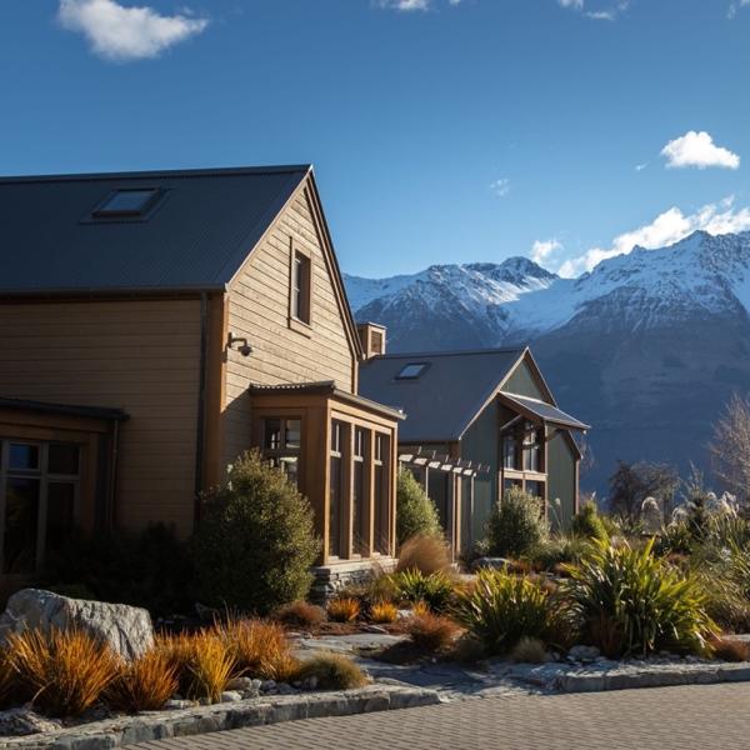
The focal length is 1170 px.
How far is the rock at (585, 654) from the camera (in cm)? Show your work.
Opposite edges: (568, 652), (600, 655)
Real size ≈ 35.6 cm
Apparent size = √((600 − 568)² + (655 − 652)²) = 32 px
Distance = focal length × real size ÷ apparent size = 1170 × 35.6 ÷ 32 = 1301.6 cm
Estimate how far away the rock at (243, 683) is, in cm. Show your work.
Opposite edges: (226, 685), (260, 683)
Real size ≈ 30.0 cm
Apparent size = √((260 − 226)² + (685 − 683)²) = 34 px
Distance = focal length × real size ÷ apparent size = 1170 × 30.0 ÷ 34 = 1032.4 cm
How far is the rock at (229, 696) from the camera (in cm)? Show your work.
Opposite edges: (220, 696), (241, 696)
Real size ≈ 18.3 cm
Apparent size = 241 − 220 = 21 px
Distance = focal length × real size ÷ apparent size = 1170 × 18.3 ÷ 21 = 1019.6 cm
